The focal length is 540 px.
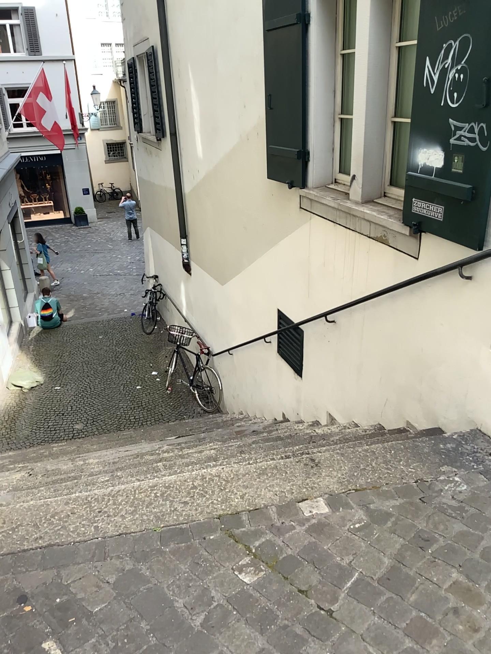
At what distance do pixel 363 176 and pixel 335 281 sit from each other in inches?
31.3

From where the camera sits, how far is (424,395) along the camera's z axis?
3.04m

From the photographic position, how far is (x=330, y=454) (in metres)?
2.51

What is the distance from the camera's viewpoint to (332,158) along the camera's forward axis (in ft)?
13.4

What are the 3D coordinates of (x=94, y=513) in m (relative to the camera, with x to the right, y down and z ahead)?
(-0.60, 0.77, 2.17)

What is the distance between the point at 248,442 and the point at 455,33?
8.38 feet

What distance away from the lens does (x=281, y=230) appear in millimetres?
4652

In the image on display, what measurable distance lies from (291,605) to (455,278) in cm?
172

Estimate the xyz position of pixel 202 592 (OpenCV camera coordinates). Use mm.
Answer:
(-138, 892, 1776)

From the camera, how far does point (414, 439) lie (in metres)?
2.62

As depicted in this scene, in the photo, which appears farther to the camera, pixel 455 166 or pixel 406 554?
pixel 455 166

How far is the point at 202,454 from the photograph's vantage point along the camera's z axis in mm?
3250

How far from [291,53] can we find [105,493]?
3.17m

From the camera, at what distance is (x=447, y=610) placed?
1668 millimetres

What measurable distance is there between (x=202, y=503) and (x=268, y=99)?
306cm

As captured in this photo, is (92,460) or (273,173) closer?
(92,460)

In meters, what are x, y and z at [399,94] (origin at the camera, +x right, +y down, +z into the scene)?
(0.90, -1.31, 3.16)

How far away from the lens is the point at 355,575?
1.81 m

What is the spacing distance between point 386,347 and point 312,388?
134 centimetres

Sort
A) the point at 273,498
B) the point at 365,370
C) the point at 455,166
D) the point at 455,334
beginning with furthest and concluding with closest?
the point at 365,370 → the point at 455,334 → the point at 455,166 → the point at 273,498

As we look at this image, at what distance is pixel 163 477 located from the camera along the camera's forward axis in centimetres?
247

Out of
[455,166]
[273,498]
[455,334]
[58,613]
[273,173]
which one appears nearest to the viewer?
[58,613]

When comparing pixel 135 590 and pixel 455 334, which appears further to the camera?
pixel 455 334
